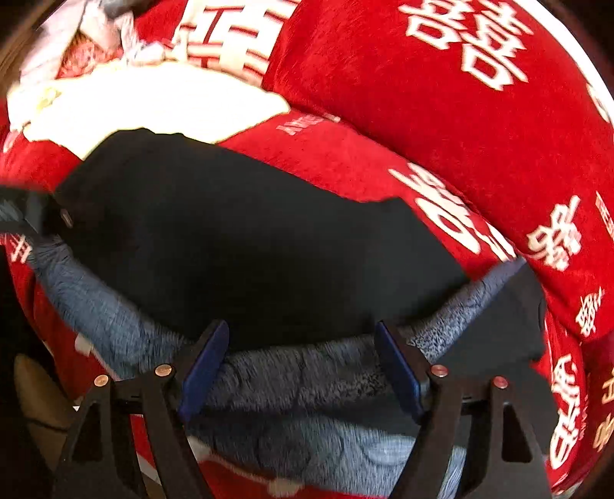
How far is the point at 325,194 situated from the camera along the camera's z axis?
6.70 inches

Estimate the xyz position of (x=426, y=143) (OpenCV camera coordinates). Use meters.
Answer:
(0.213, -0.201, 0.326)

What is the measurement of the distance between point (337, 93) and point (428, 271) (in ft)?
1.163

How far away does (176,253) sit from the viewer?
0.382 ft

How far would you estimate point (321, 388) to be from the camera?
0.092 meters

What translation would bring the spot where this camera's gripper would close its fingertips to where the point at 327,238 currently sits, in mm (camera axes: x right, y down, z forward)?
(15, -51, 16)

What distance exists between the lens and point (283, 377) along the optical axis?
3.71 inches

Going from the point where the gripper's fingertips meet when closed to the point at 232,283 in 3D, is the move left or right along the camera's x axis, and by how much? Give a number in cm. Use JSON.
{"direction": "left", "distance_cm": 3.7}

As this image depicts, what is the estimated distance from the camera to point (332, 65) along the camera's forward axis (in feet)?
0.992

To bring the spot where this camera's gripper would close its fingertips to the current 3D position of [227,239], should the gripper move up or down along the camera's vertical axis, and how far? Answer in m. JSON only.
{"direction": "up", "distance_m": 0.049}

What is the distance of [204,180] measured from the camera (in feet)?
0.471

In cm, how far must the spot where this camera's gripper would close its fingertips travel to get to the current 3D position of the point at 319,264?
3.6

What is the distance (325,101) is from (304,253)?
36.3 cm

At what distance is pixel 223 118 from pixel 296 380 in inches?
12.71

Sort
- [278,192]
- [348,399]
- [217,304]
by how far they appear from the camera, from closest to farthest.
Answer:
[348,399] < [217,304] < [278,192]

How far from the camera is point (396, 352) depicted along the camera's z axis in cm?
8.0

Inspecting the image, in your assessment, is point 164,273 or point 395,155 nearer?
point 164,273

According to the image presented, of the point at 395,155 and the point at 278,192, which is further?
the point at 395,155

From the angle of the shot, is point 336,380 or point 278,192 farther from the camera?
point 278,192

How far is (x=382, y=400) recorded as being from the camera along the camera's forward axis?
91mm

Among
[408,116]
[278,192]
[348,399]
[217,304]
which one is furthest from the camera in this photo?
[408,116]

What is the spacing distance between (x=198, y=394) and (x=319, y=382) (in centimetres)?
5.2

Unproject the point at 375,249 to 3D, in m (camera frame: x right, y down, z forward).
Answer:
(0.048, -0.008, 0.150)

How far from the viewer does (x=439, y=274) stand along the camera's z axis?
6.19 inches

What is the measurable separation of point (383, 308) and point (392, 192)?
17.9cm

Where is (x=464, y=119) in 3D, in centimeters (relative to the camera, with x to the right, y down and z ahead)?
(26.4, -22.9, 26.1)

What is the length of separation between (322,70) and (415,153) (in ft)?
0.733
